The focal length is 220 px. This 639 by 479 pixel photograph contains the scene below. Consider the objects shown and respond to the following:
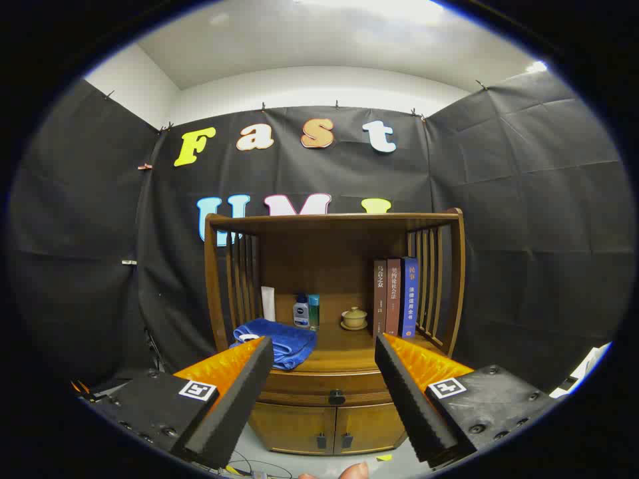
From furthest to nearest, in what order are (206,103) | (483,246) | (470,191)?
(206,103)
(470,191)
(483,246)

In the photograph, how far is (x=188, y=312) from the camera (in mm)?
1071

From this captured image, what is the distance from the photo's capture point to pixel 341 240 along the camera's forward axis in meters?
0.78

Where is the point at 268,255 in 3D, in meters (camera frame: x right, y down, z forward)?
(-0.187, 0.065, 0.785)

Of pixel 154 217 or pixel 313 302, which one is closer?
pixel 313 302

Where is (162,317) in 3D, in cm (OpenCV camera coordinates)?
(-101.2, 55.8, 104.2)

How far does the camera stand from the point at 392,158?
49.03 inches

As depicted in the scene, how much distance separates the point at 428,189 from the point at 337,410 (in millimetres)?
1382

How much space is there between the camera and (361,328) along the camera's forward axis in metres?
0.65

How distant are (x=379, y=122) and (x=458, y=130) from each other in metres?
0.55

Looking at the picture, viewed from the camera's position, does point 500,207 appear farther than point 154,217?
No

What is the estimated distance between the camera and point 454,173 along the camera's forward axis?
107.8 centimetres

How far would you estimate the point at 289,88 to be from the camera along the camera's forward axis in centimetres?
129.7

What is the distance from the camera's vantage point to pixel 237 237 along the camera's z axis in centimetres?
60.8

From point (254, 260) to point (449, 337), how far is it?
65.3 cm

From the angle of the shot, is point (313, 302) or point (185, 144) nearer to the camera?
point (313, 302)

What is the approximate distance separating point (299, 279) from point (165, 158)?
1.33m

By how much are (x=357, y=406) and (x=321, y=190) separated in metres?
1.14

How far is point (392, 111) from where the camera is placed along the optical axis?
1.30m

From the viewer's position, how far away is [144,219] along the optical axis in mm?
1047

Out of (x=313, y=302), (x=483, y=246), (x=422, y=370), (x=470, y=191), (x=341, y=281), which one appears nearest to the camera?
(x=422, y=370)

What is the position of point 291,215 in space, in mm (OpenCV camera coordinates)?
(-57, -56, 444)

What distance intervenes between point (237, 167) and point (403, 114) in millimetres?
1280
